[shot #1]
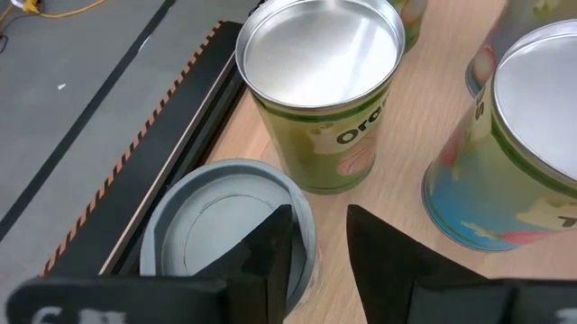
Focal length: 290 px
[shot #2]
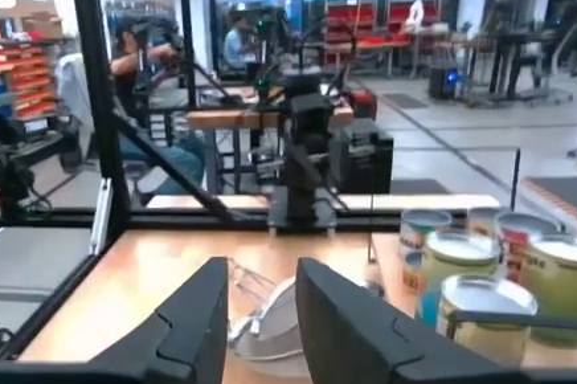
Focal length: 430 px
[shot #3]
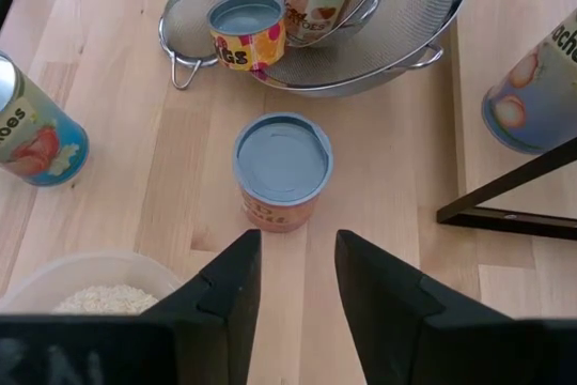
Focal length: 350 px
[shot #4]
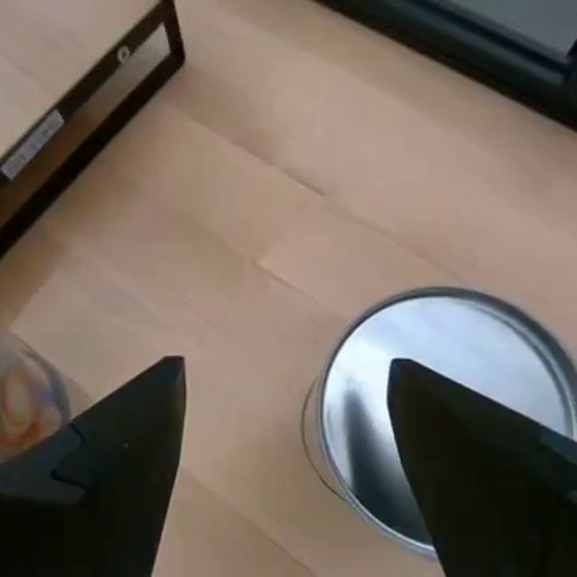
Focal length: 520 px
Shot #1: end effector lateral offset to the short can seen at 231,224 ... 3 cm left
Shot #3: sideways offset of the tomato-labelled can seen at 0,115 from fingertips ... 18 cm left
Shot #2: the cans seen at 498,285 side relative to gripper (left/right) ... Right
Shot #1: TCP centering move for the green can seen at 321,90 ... 0 cm right, 4 cm up
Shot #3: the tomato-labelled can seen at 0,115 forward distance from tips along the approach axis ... 12 cm
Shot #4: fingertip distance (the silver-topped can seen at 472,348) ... 6 cm
